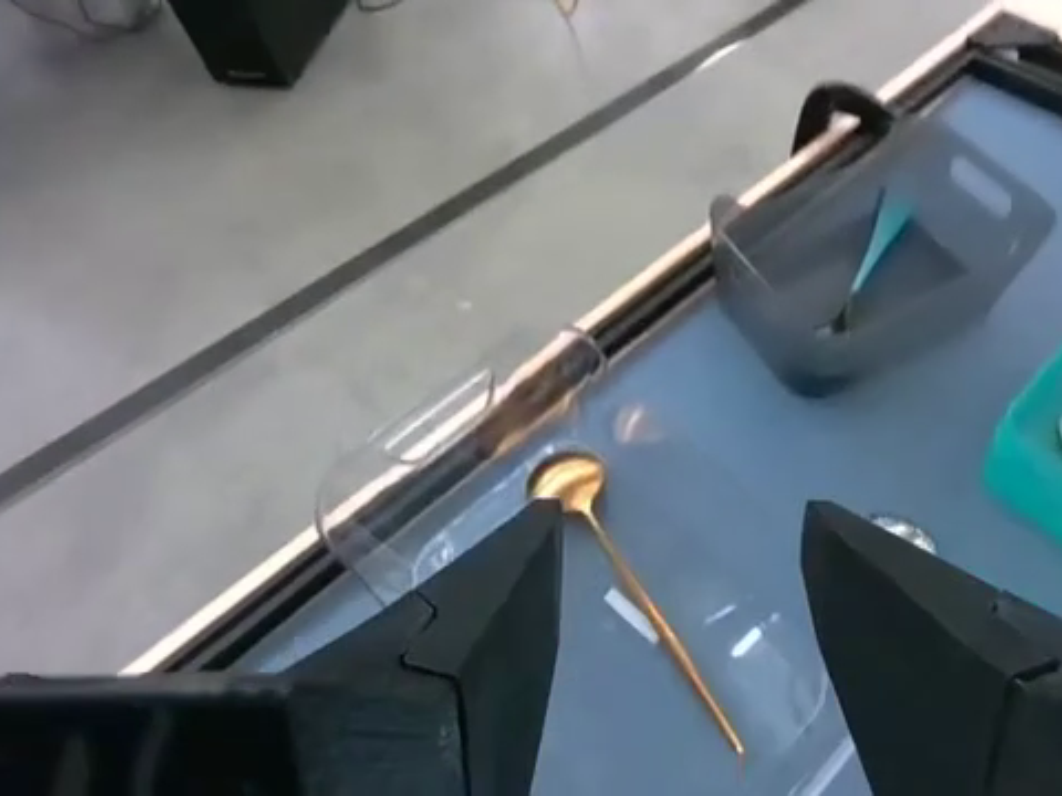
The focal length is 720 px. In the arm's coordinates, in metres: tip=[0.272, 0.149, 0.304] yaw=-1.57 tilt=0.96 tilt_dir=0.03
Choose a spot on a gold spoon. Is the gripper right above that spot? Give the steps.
Gold spoon: at (571, 476)
Where the gripper would land: (666, 787)
Offset right in the image ≈ -0.053 m
Offset up in the image ≈ 0.172 m
Image right, in the arm's axes = (cos(yaw), sin(yaw)) = (cos(-1.57), sin(-1.57)) = (0.001, -1.000)
Image up, in the arm's axes = (-sin(yaw), cos(yaw)) = (1.000, 0.001)
Move = offset right · image right + offset up · image up = -0.053 · (0.001, -1.000) + 0.172 · (1.000, 0.001) = (0.172, 0.053) m
Target = tip + move = (0.272, 0.149) + (0.172, 0.053) = (0.444, 0.202) m
Length of the move = √(0.172² + 0.053²) = 0.180 m
Lined up (within 0.02 m)? 0.180 ≥ 0.02, so no
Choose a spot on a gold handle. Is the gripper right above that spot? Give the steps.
Gold handle: at (600, 533)
Where the gripper would land: (666, 787)
Offset right in the image ≈ -0.035 m
Offset up in the image ≈ 0.135 m
Image right, in the arm's axes = (cos(yaw), sin(yaw)) = (cos(-1.57), sin(-1.57)) = (0.001, -1.000)
Image up, in the arm's axes = (-sin(yaw), cos(yaw)) = (1.000, 0.001)
Move = offset right · image right + offset up · image up = -0.035 · (0.001, -1.000) + 0.135 · (1.000, 0.001) = (0.135, 0.035) m
Target = tip + move = (0.272, 0.149) + (0.135, 0.035) = (0.407, 0.184) m
Length of the move = √(0.135² + 0.035²) = 0.139 m
Lined up (within 0.02 m)? 0.139 ≥ 0.02, so no
